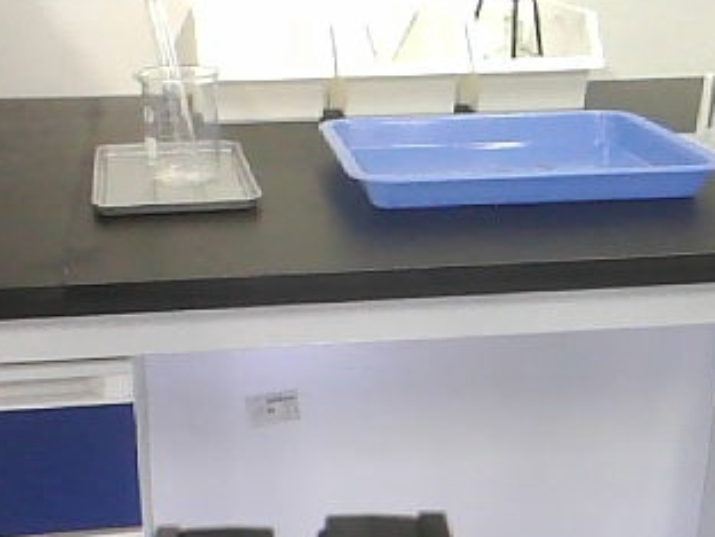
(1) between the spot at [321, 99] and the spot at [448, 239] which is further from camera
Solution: The spot at [321, 99].
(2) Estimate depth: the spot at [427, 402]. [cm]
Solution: 128 centimeters.
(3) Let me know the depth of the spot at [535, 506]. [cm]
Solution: 135 centimeters.
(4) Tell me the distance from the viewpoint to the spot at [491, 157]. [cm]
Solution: 115 centimeters.
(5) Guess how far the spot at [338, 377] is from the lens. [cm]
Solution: 125 centimeters.
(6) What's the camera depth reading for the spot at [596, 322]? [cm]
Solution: 87 centimeters.
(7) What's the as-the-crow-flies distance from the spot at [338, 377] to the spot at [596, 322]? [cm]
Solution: 44 centimeters.
